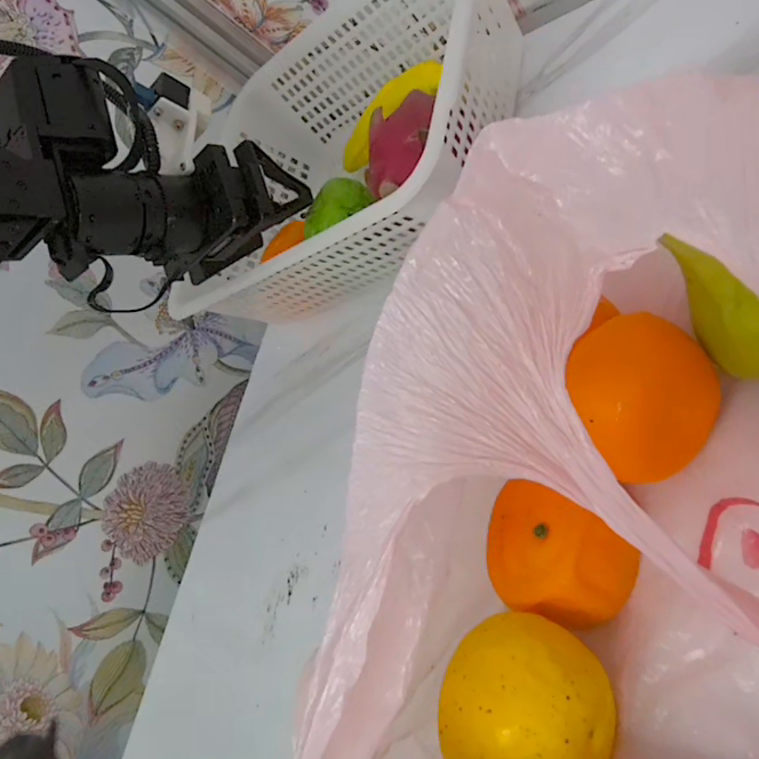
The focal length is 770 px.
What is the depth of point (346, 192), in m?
0.656
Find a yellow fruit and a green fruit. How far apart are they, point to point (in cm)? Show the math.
Yellow fruit: pixel (530, 708), depth ~ 32.9 cm
Green fruit: pixel (736, 327), depth ~ 33.8 cm
Difference in the image plane ~ 17.8 cm
Depth difference = 33.8 - 32.9 = 0.9 cm
Distance = sqrt(difference in the image plane**2 + depth difference**2) = sqrt(17.8**2 + 0.9**2) = 17.8 cm
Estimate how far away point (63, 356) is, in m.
0.723
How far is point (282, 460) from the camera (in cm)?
65.6
